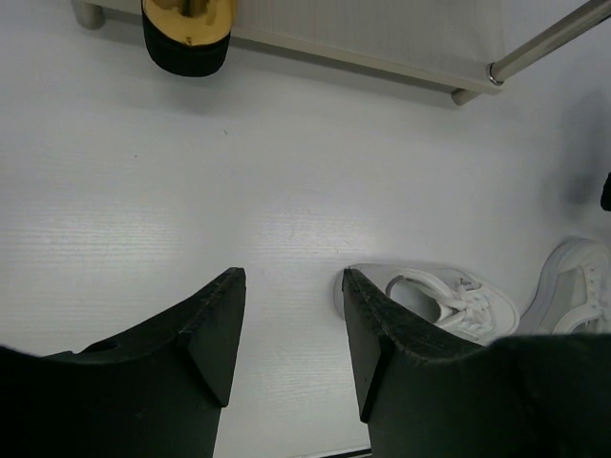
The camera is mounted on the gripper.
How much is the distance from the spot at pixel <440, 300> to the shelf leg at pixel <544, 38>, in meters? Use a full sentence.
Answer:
In the real scene, the spot at pixel <440, 300> and the shelf leg at pixel <544, 38> are separated by 0.303 m, point to point.
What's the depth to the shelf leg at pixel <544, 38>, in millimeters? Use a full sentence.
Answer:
From the lens, the shelf leg at pixel <544, 38> is about 398 mm away.
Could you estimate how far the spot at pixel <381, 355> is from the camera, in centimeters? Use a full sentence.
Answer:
The distance from the camera to the spot at pixel <381, 355> is 7.5 cm.
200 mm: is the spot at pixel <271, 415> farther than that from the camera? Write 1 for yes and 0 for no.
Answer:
1
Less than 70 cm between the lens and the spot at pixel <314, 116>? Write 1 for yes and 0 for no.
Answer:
1
